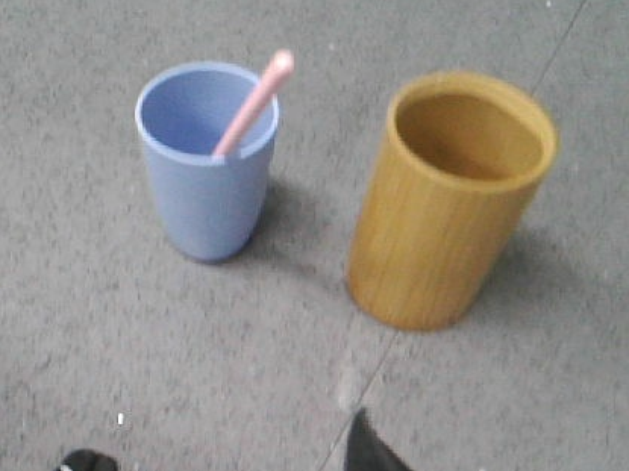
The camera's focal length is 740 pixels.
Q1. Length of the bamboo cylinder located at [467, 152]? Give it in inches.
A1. 5.7 in

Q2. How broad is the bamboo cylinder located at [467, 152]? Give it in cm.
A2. 7.6 cm

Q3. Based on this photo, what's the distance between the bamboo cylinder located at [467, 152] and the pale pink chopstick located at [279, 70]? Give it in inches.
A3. 7.0 in

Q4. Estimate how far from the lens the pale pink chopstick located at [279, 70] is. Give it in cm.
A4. 28.1 cm

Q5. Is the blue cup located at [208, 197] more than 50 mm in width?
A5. yes

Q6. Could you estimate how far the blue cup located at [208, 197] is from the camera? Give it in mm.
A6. 407 mm

